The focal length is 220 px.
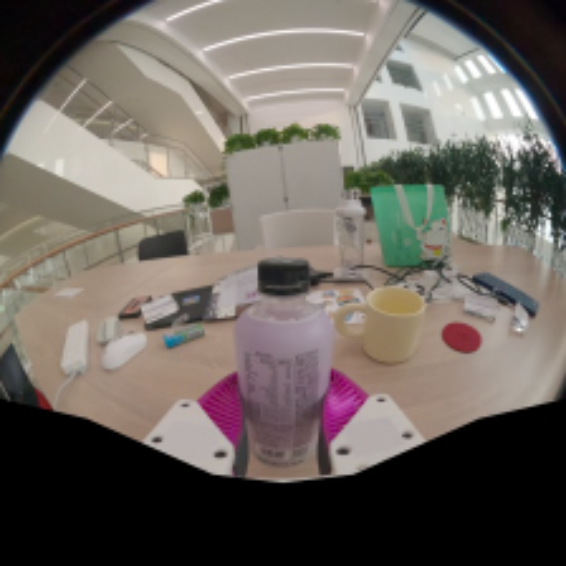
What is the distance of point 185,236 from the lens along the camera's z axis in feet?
4.987

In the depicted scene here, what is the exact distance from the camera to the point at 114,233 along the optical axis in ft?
10.200

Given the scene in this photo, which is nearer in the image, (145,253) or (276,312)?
(276,312)

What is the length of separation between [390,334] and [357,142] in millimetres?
7430

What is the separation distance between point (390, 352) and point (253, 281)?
406mm

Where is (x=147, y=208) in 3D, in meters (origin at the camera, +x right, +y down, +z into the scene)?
(-2.691, -1.444, 3.563)

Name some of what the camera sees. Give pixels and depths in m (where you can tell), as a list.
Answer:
- pale yellow mug (392, 322): 0.260 m
- clear plastic water bottle (284, 355)
- red coaster (463, 334): 0.291 m
- wooden table (152, 380): 0.283 m
- notebook (190, 307): 0.510 m
- blue pen (183, 337): 0.377 m

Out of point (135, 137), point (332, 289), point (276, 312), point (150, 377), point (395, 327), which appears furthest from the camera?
point (135, 137)

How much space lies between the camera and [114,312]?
532 millimetres

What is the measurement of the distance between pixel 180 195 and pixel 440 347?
5.722 m

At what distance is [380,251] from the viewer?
0.820 m

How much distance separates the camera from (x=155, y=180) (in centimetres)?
377.5

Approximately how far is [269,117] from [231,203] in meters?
5.487

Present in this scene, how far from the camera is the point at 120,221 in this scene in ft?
10.060

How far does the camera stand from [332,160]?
2.600 meters

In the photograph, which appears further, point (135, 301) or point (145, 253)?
point (145, 253)

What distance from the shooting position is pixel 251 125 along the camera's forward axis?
6235 millimetres

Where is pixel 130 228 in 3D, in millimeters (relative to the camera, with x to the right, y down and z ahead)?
(-3060, -1053, 3491)
